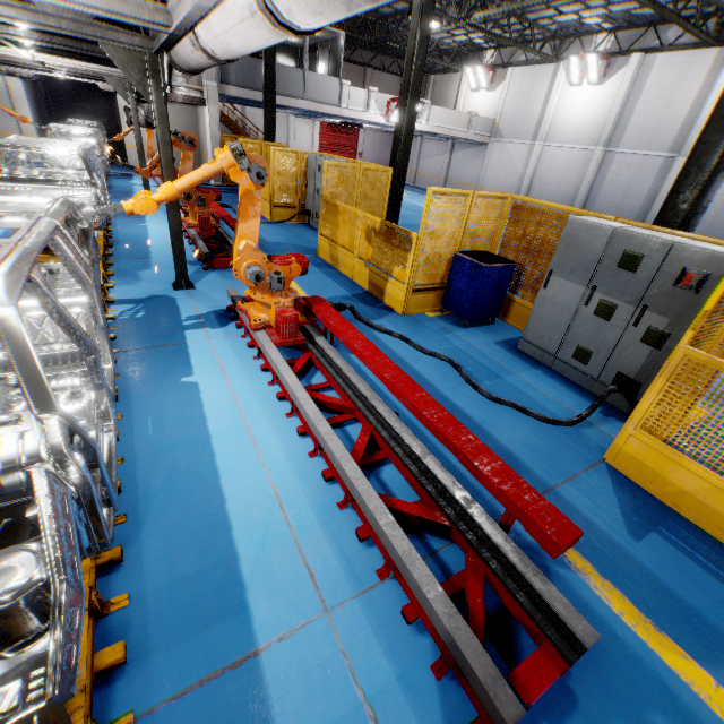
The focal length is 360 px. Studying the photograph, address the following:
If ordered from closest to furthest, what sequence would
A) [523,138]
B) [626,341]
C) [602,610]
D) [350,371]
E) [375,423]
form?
[602,610] < [375,423] < [350,371] < [626,341] < [523,138]

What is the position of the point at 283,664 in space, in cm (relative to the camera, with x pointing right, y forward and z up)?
(-47, 217, -181)

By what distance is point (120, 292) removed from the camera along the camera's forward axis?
20.5 ft

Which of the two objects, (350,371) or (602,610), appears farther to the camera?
(350,371)

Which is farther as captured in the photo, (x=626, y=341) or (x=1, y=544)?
(x=626, y=341)

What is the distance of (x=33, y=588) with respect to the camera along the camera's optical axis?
142 centimetres

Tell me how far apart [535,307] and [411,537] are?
175 inches

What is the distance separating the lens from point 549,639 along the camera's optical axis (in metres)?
2.21

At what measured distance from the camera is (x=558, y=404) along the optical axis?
4977 millimetres

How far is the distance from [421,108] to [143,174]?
1814 cm

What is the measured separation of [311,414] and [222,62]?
3582mm

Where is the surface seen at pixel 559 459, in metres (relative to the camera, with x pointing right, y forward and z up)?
(2.19, 4.02, -1.09)

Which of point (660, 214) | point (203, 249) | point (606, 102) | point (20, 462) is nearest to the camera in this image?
point (20, 462)

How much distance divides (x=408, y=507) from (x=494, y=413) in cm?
212

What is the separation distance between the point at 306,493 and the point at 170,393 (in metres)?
2.10

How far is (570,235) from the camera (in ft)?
17.2

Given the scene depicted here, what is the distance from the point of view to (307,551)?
2777 mm

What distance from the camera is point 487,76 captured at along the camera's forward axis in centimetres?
2481

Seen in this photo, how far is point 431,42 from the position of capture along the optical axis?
24547 mm

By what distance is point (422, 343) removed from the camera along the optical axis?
604 cm

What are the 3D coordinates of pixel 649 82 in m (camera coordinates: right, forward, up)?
(13.76, 17.30, 13.38)

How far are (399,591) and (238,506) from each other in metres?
1.45

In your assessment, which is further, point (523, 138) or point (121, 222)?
point (523, 138)
